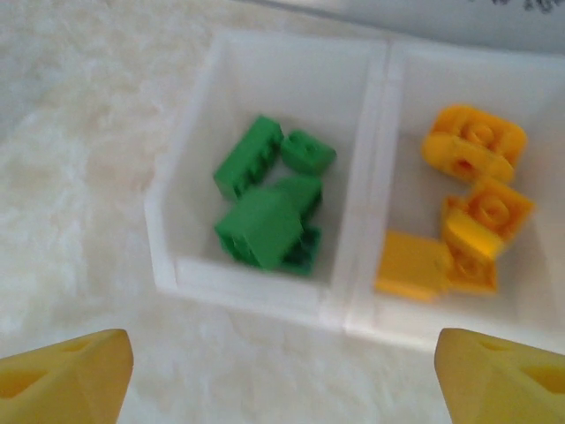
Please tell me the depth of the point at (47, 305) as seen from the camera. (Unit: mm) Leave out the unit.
257
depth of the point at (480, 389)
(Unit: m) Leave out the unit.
0.075
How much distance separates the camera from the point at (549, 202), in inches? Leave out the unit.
7.8
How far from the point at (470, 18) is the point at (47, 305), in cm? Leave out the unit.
42.8
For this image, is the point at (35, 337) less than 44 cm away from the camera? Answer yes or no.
yes
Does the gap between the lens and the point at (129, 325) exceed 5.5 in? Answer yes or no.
yes
